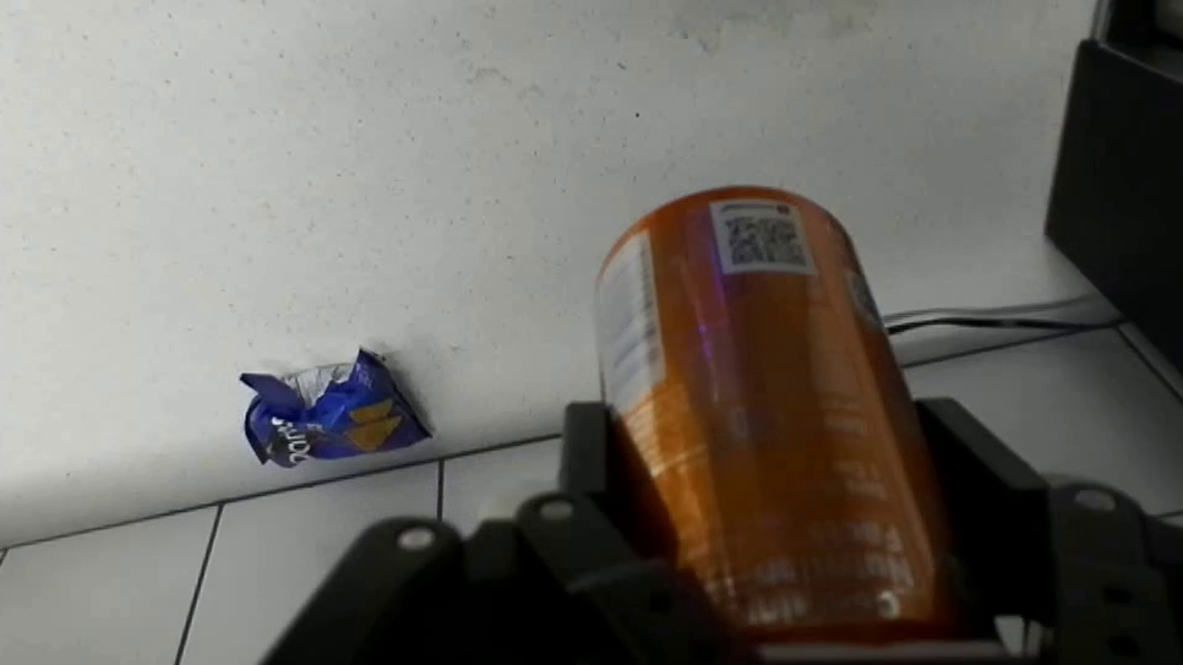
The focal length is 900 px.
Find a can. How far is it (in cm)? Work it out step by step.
Location: (756, 352)
Edges: (616, 463), (909, 395)
Size in pixels = sqrt((909 - 616)**2 + (463 - 395)**2) = 301 px
True size ~ 4.9 cm
Distance from the camera = focal length * true size / size in pixels = 900 * 4.9 / 301 = 14.7 cm
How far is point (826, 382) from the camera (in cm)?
13.5
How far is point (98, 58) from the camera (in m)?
0.546
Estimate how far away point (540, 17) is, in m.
0.557
